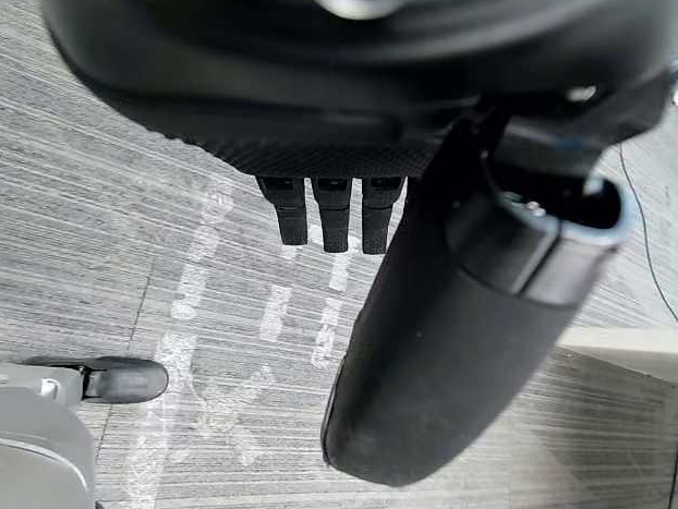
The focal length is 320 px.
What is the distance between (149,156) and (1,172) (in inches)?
7.43

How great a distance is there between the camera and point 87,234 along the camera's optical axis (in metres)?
0.508

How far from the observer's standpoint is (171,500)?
519 millimetres

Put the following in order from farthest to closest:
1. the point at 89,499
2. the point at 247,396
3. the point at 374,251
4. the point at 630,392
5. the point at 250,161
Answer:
the point at 630,392 > the point at 247,396 > the point at 89,499 > the point at 374,251 > the point at 250,161

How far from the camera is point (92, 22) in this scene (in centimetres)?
4.4

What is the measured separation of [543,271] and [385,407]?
3.8cm

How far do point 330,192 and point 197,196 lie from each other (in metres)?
0.526

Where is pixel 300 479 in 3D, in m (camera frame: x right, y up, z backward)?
(-0.074, -0.431, -0.609)

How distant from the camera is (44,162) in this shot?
1.628 feet

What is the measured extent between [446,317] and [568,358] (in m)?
1.259

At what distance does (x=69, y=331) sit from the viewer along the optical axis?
484mm

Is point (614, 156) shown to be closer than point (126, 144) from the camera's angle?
No

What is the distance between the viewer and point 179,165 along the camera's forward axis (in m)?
0.578

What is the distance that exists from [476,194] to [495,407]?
0.130ft

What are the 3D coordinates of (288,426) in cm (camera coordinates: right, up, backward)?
(-9.6, -32.9, -61.2)

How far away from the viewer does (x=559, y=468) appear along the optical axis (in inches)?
36.95

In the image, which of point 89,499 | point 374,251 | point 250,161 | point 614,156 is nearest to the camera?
point 250,161

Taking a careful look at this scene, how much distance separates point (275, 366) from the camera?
24.20 inches

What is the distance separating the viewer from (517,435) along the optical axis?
34.67 inches

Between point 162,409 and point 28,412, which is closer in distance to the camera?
point 28,412

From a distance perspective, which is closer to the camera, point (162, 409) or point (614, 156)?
point (162, 409)

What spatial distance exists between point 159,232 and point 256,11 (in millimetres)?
586

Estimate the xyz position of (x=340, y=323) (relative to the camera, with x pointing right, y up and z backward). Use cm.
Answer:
(0.5, -14.7, -68.8)
